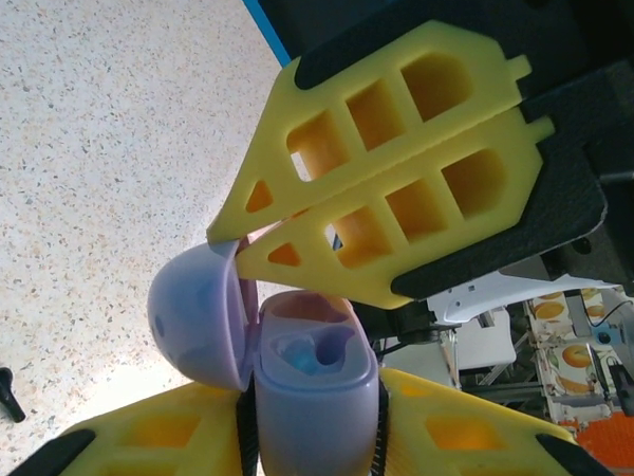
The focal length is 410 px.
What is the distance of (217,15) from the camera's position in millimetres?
513

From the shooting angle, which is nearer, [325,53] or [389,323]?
[325,53]

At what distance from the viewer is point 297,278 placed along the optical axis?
0.261ft

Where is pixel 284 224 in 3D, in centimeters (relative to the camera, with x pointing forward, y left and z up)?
(7.8, 0.6, 0.3)

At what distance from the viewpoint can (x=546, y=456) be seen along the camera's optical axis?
2.43 inches

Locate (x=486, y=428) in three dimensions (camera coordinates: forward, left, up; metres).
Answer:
(0.070, -0.029, -0.033)

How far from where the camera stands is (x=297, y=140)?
8.0cm

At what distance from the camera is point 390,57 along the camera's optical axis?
71mm

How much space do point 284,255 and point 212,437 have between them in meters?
0.034

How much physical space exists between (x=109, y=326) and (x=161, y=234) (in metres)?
0.092

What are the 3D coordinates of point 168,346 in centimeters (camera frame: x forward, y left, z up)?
(6.9, 2.5, -1.8)

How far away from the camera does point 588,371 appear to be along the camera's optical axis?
11.366 feet

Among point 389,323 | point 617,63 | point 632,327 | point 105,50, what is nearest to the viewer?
point 617,63

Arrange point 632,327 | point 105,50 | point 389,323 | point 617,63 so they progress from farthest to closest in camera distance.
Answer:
point 632,327, point 389,323, point 105,50, point 617,63

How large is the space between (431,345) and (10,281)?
691 mm

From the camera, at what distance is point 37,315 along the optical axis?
249 millimetres

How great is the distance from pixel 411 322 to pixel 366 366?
0.470 metres

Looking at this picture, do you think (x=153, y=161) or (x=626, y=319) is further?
(x=626, y=319)

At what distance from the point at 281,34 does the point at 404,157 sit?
2.226 feet

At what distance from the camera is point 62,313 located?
262mm

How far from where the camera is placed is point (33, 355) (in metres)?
0.241

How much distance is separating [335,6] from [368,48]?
25.27 inches

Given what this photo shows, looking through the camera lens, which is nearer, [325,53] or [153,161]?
[325,53]
